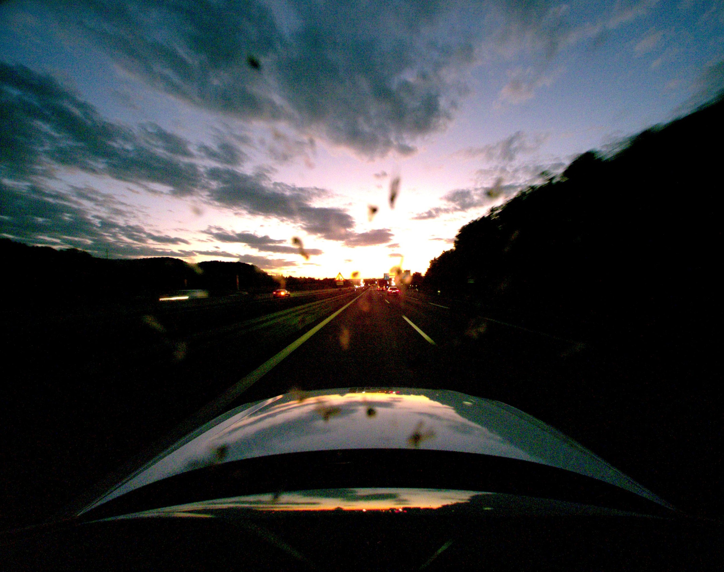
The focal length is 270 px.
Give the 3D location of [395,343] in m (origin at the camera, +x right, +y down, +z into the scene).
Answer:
(0.75, 1.55, 7.26)

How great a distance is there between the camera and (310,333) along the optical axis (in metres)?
8.92

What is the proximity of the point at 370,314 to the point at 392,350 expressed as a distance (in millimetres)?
8376

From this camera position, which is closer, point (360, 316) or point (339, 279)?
point (360, 316)

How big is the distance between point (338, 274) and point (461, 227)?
131ft

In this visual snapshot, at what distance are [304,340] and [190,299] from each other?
1206 inches

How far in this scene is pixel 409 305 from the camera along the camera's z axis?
2080 centimetres

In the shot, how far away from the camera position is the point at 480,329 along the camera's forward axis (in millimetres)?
9148

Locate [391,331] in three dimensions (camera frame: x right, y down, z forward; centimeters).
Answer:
(81, 155, 896)

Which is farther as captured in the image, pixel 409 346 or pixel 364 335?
pixel 364 335

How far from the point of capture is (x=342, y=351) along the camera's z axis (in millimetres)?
6254

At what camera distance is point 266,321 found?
26.2 feet

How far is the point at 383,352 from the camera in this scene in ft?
20.3

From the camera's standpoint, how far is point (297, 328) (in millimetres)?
10057

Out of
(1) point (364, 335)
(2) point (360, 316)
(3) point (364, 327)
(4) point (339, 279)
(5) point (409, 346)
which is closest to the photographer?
(5) point (409, 346)

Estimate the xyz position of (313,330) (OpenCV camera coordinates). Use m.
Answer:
(-1.88, 1.60, 9.47)

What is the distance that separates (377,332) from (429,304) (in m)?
13.7

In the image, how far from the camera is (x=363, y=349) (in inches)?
257

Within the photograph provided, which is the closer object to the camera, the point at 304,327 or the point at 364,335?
the point at 364,335

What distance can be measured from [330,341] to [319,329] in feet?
6.78

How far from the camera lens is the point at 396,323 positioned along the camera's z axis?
11.1 meters

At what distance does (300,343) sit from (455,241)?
57.7 metres

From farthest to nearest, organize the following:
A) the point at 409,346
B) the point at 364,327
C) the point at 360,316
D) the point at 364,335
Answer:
the point at 360,316 > the point at 364,327 > the point at 364,335 > the point at 409,346
